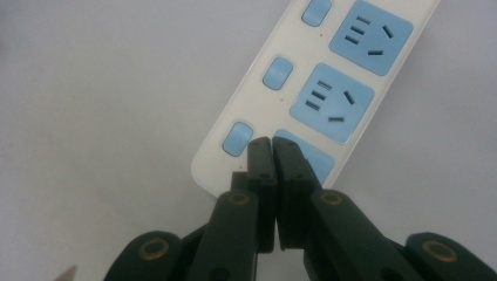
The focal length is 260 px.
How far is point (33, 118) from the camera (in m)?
0.18
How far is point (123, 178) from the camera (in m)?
0.17
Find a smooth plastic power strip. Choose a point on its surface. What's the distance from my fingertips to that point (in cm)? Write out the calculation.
Where the fingertips would meet: at (268, 155), depth ≈ 11.2 cm
Smooth plastic power strip: at (307, 96), depth ≈ 13.7 cm
Ahead = object depth − fingertip depth = 13.7 − 11.2 = 2.5 cm
Right of the fingertips ≈ 2.3 cm
Down from the fingertips ≈ -3.0 cm
Total distance = √(ahead² + right² + down²) = √(2.5² + 2.3² + (-3.0)²) = 4.5 cm
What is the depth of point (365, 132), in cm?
16.0
